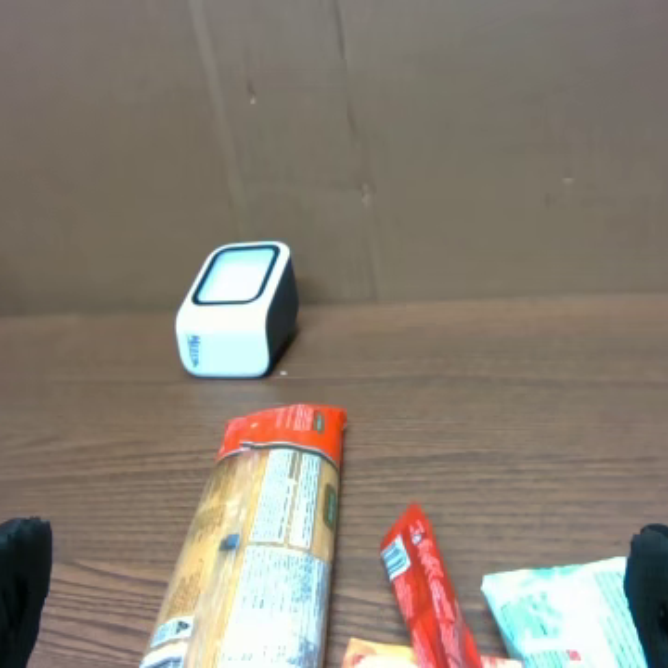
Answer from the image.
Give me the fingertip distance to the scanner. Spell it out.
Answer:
Forty-five centimetres.
